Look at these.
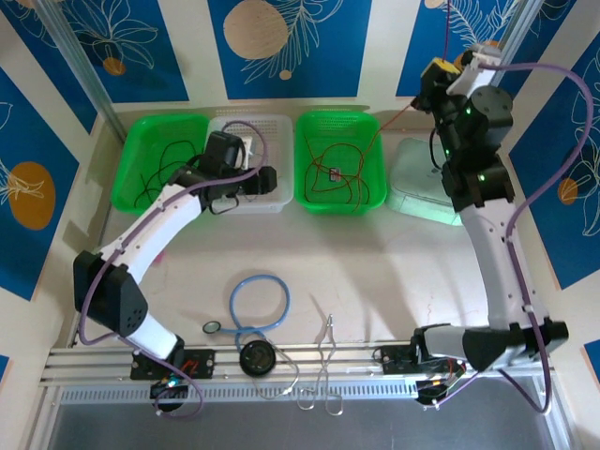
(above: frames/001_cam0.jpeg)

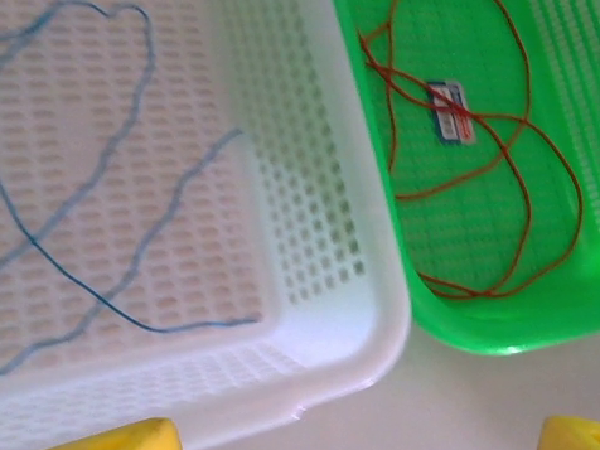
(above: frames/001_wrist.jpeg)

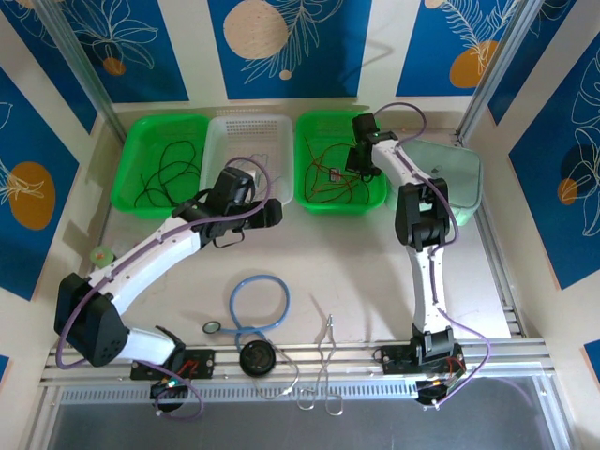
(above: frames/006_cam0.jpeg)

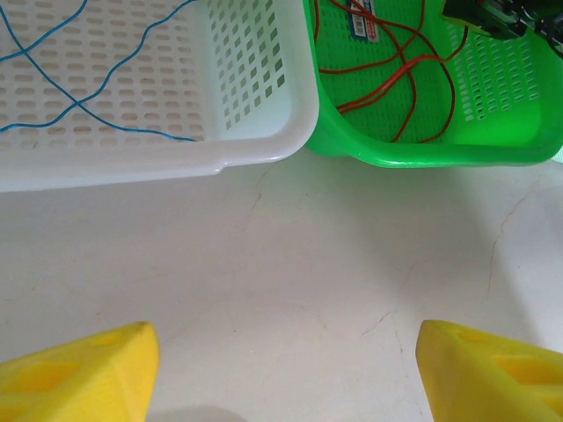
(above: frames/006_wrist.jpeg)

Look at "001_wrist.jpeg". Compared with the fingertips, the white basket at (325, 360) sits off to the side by 1.3cm to the left.
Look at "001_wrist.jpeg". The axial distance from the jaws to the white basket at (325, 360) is 10.6cm.
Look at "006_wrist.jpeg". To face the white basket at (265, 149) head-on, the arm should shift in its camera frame up.
